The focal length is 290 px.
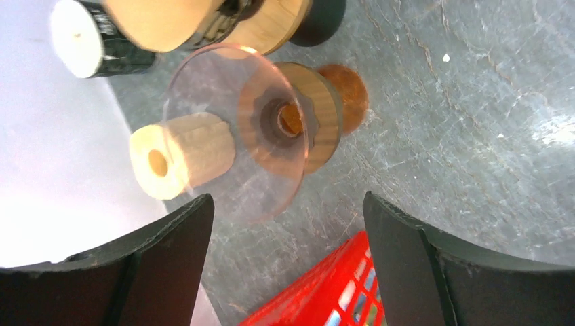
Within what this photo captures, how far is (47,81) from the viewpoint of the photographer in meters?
0.497

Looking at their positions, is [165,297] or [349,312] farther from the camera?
[349,312]

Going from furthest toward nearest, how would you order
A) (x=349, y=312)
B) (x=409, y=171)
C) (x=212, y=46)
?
(x=409, y=171)
(x=349, y=312)
(x=212, y=46)

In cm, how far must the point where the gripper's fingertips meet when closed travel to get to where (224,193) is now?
8.6

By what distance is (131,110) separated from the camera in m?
0.562

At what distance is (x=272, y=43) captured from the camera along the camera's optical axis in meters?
0.233

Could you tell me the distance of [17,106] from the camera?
0.457m

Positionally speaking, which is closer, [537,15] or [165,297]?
[165,297]

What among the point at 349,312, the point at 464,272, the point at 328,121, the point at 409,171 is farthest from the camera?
the point at 409,171

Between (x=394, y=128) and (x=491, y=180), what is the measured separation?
0.384 ft

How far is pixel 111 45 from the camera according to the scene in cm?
40.9

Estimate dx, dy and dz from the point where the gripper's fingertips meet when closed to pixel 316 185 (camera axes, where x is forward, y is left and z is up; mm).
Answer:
(272, -36, -12)

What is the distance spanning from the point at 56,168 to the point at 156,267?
525 mm

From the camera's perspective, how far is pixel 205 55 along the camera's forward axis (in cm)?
18.1

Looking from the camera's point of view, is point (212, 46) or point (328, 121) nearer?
point (212, 46)

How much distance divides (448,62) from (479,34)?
1.35 inches

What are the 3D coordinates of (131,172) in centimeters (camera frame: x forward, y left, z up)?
(57.3, 31.7, -1.8)

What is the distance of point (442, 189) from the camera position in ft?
1.127

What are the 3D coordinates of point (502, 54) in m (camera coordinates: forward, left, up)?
(0.281, -0.204, 0.106)

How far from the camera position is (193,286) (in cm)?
11.6

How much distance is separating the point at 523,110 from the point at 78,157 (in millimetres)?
642

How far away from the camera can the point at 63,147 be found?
1.616 ft

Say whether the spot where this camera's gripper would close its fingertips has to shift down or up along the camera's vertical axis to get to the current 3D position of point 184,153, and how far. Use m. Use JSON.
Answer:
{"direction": "up", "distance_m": 0.026}

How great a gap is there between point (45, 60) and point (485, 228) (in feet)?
2.357

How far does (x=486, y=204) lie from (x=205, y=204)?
1.063 ft

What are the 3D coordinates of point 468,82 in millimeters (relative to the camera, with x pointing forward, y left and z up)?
(300, -182, 84)

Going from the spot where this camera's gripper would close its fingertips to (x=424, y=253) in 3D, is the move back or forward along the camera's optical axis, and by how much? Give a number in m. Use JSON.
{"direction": "back", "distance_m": 0.069}
